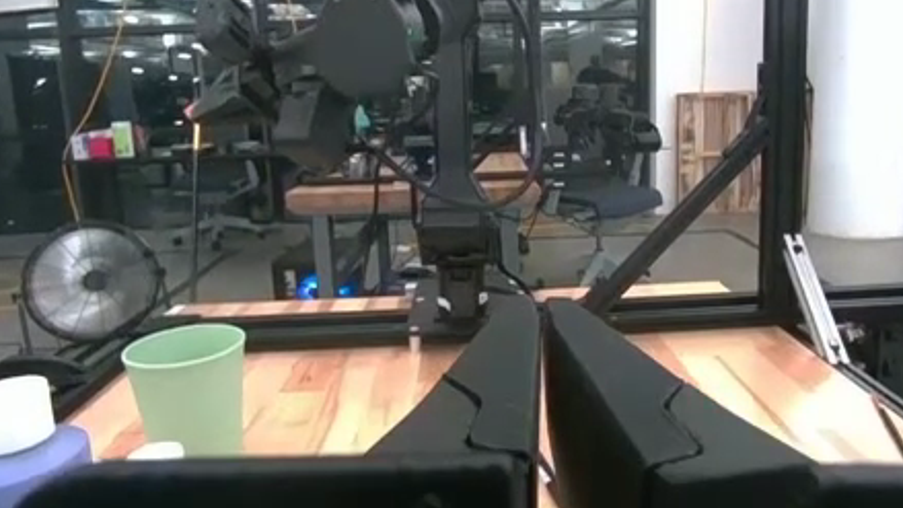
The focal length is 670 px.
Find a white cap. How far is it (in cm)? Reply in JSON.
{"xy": [11, 418], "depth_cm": 26.3}
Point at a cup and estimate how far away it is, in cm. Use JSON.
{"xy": [194, 375], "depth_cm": 45.6}
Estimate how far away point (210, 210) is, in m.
4.166
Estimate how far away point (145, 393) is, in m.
0.454
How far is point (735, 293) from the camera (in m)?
0.810
